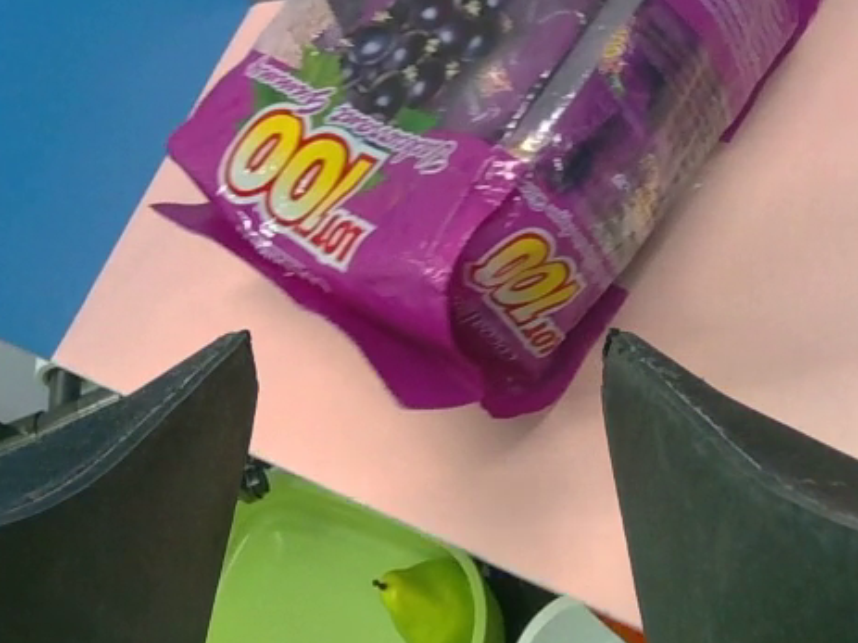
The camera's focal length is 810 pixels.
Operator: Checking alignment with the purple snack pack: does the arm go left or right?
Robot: right
